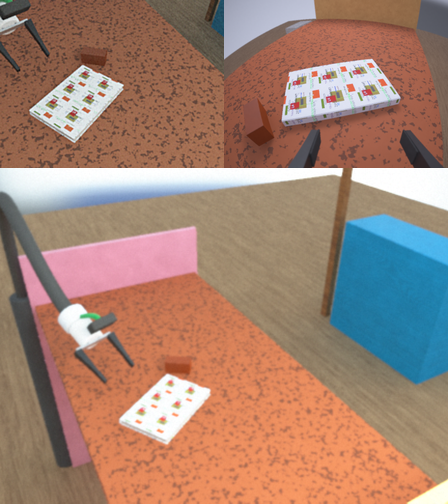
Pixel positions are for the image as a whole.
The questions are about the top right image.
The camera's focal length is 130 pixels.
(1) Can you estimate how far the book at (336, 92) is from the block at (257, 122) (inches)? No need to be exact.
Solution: ~5 inches
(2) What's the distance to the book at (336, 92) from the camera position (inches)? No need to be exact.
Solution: ~9 inches
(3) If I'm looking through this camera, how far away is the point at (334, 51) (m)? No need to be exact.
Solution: ~0.37 meters
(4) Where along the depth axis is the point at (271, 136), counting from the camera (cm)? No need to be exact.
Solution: ~17 centimeters
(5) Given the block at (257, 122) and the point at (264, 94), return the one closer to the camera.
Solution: the block at (257, 122)
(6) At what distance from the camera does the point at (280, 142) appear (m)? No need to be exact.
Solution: ~0.17 meters
